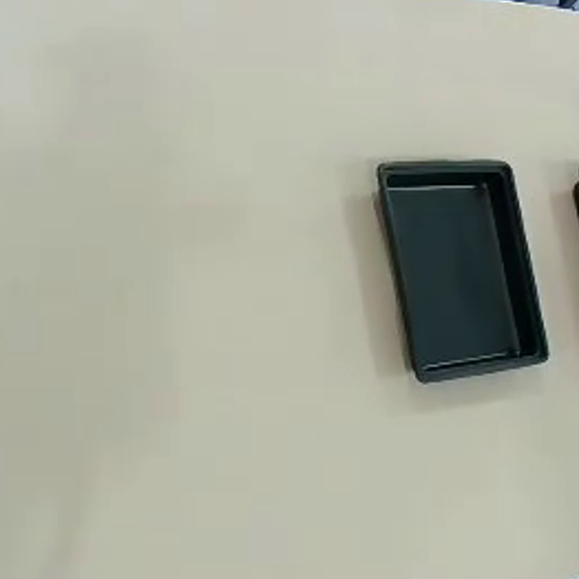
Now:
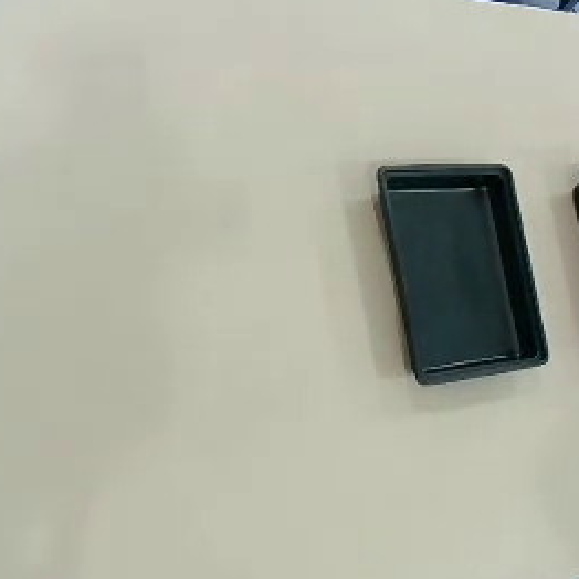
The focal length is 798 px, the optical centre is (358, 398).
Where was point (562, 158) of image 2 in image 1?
[562, 155]
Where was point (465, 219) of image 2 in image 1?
[465, 217]
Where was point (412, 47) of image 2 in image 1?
[411, 44]
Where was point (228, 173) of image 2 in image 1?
[227, 170]
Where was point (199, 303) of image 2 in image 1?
[198, 301]
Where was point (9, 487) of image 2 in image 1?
[8, 485]
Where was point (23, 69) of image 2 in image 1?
[21, 66]
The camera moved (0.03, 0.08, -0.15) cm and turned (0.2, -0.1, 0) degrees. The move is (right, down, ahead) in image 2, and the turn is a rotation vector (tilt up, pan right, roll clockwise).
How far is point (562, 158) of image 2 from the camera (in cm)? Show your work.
Match in image 1: (562, 155)
Lens distortion: too large to triangulate
Depth by eye ≈ 77.8 cm
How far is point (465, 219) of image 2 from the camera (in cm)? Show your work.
Match in image 1: (465, 217)
Lens distortion: small
With the camera's turn undone = (465, 217) rotated by (-0.2, 0.1, 0) degrees = (466, 220)
Disparity in x = 466 − 465 = 1 px, too small to triangulate
Depth by eye ≈ 71.6 cm
